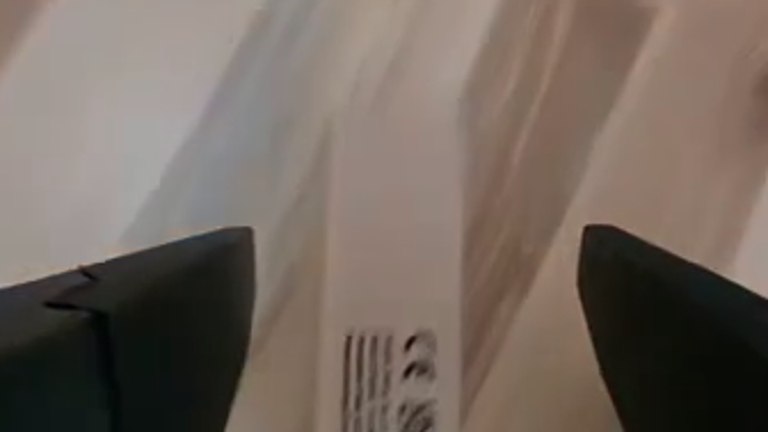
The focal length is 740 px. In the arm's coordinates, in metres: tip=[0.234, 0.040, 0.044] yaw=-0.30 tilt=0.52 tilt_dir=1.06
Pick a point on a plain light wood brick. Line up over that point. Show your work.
Plain light wood brick: pixel (398, 296)
Going straight down, the gripper lands at: (363, 259)
Offset right in the picture: about 0.008 m
Offset up in the picture: about -0.008 m
Picture right, in the arm's axes = (cos(yaw), sin(yaw)) = (cos(-0.30), sin(-0.30)) = (0.955, -0.296)
Picture up, in the arm's axes = (-sin(yaw), cos(yaw)) = (0.296, 0.955)
Move = offset right * picture right + offset up * picture up = 0.008 * (0.955, -0.296) + (-0.008) * (0.296, 0.955) = (0.005, -0.010) m
Goal = tip + move = (0.234, 0.040) + (0.005, -0.010) = (0.239, 0.030) m
Length of the move = sqrt(0.005^2 + (-0.010)^2) = 0.011 m
Lined up already (within 0.02 m)? 0.011 < 0.02, so yes
